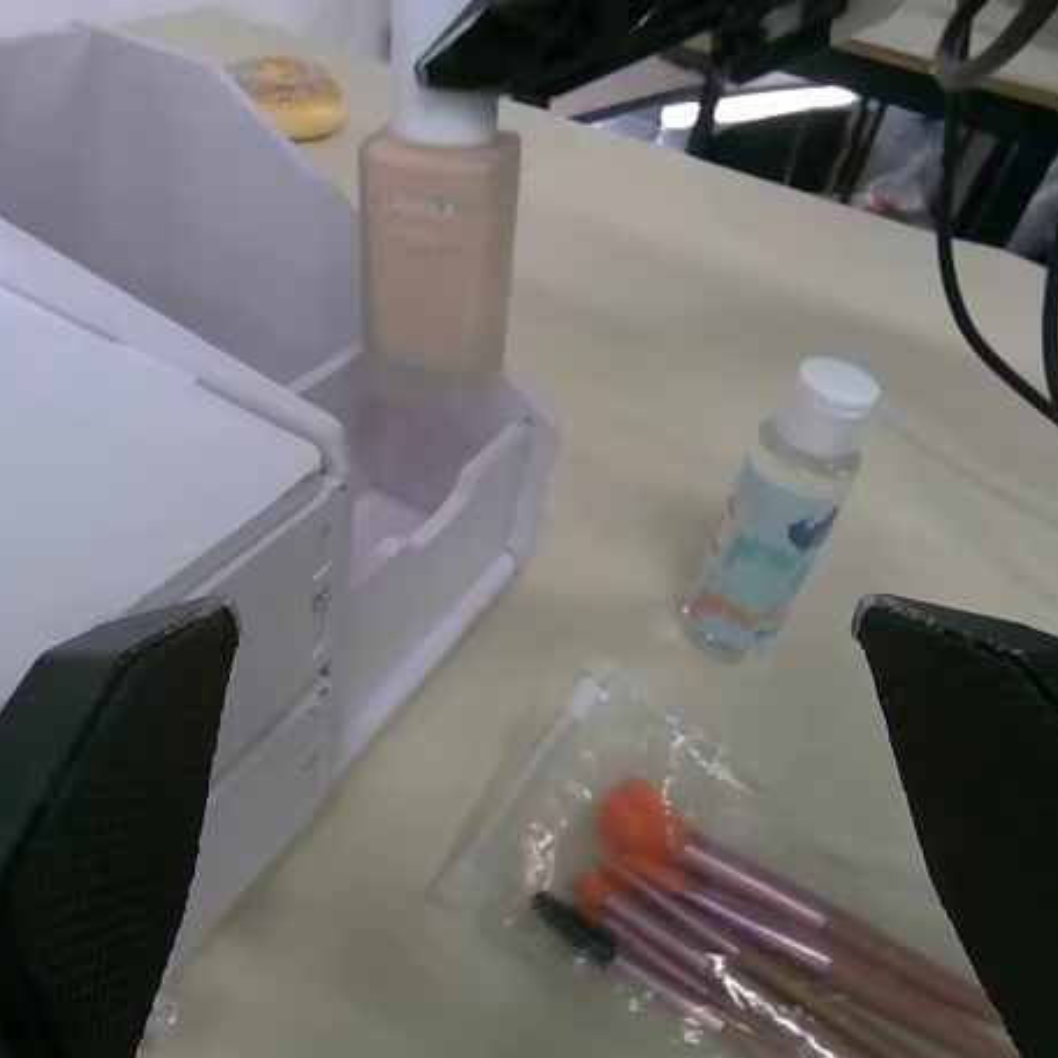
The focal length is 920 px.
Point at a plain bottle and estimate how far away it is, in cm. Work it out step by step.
Pixel: (799, 474)
Edges: (737, 488), (829, 532)
Size in the image = √((829 − 737)² + (532 − 488)²) = 102 px
Actual size ≈ 2.9 cm
Depth = focal length × actual size / size in the image = 920 × 2.9 / 102 = 26.2 cm
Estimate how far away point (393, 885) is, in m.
0.23
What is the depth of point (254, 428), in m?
0.17
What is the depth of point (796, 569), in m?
0.28
